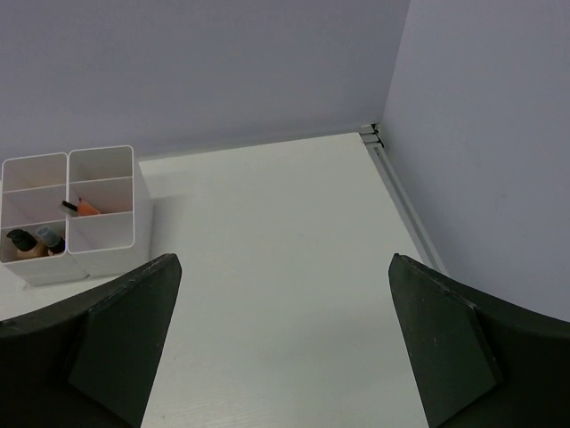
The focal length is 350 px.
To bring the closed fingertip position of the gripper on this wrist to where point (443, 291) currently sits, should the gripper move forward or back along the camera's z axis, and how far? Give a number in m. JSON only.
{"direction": "back", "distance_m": 0.051}

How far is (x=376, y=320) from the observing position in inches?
19.42

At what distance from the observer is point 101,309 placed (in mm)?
88

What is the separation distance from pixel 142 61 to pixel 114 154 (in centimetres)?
17.4

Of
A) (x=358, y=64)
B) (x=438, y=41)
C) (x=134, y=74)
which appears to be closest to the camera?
(x=438, y=41)

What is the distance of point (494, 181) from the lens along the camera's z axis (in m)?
0.467

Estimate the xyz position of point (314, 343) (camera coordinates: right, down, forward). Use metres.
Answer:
(0.045, 0.177, 0.474)

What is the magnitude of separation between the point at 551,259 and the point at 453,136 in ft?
0.731

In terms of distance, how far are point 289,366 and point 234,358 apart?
2.91 inches

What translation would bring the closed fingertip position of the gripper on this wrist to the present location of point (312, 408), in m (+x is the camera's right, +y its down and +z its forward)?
(0.037, 0.219, 0.278)

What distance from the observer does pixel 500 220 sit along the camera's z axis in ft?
1.545

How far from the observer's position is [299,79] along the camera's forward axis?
0.667 m

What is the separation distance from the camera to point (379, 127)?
783 millimetres

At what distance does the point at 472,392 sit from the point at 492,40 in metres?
0.479

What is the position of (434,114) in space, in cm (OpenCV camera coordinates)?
(25.2, -16.2, 57.6)

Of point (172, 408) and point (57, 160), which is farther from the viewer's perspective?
point (57, 160)

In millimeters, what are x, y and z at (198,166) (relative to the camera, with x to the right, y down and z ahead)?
(-165, -91, 692)

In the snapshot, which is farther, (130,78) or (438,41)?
(130,78)

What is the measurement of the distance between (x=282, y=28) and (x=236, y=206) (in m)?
0.310

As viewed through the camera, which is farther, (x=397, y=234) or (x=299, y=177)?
(x=299, y=177)

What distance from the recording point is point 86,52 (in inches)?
22.11

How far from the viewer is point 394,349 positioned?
0.468 metres

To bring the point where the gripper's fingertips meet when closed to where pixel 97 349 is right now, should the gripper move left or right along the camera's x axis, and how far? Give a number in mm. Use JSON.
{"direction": "left", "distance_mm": 46}

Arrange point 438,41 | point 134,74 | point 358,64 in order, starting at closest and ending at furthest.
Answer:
point 438,41 < point 134,74 < point 358,64

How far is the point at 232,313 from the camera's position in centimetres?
50.4

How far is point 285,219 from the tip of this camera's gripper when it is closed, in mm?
458

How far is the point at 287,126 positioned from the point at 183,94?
0.221m
